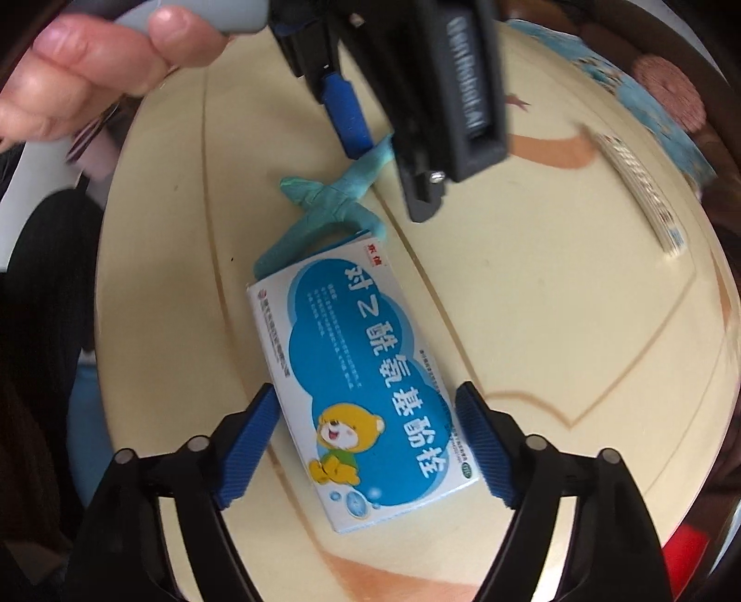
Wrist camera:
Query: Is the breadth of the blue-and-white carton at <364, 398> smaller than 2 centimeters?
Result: No
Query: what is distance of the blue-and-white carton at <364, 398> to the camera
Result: I'd say 0.093 meters.
